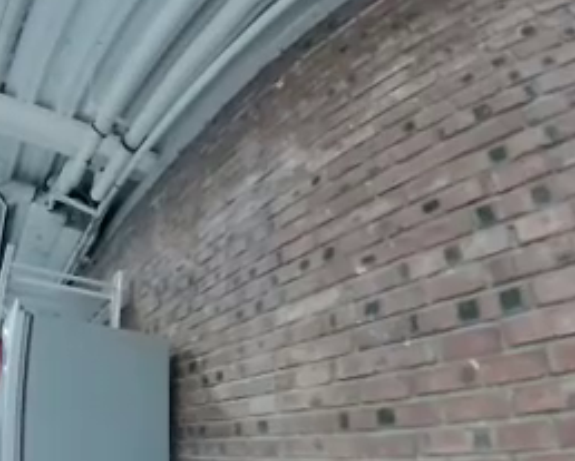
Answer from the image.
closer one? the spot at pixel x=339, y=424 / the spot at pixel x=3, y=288 the spot at pixel x=339, y=424
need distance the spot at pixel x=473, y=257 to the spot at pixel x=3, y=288 ~170.8 centimetres
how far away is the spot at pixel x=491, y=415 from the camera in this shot ~48.7 centimetres
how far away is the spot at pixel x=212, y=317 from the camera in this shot ~111.3 centimetres
